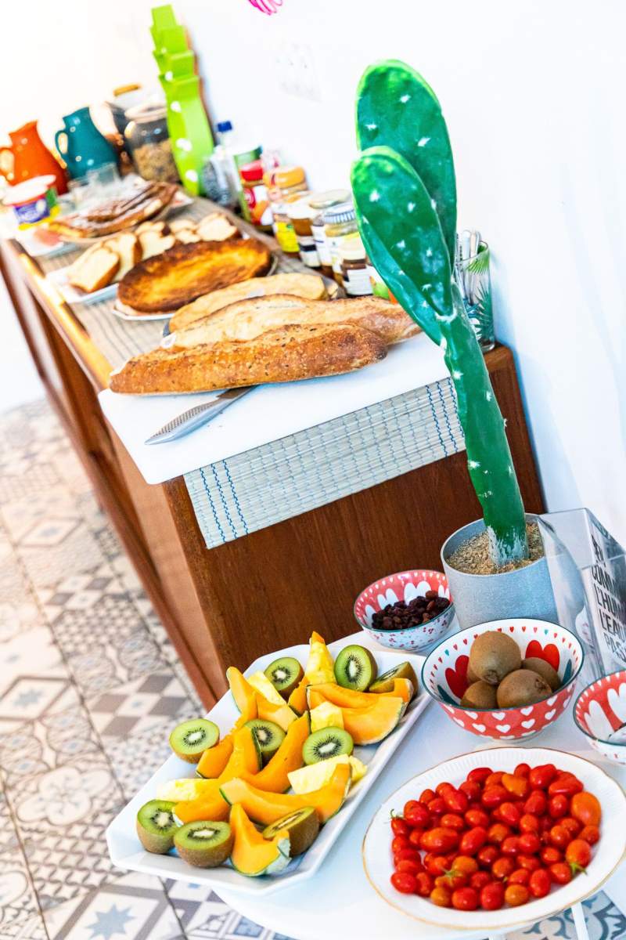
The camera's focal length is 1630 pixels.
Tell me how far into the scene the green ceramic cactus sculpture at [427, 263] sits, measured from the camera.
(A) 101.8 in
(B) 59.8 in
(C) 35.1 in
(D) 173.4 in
(B) 59.8 in
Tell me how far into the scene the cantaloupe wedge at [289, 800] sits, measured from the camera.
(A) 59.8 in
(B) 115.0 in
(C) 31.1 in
(A) 59.8 in
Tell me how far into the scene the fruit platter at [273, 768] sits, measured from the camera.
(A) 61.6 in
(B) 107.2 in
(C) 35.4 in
(A) 61.6 in
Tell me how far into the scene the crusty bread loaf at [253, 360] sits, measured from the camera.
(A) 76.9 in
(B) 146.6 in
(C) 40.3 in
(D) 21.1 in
(A) 76.9 in
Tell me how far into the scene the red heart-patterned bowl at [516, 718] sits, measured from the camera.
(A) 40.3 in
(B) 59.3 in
(B) 59.3 in
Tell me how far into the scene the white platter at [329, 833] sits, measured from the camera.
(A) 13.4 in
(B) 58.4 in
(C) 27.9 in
(B) 58.4 in
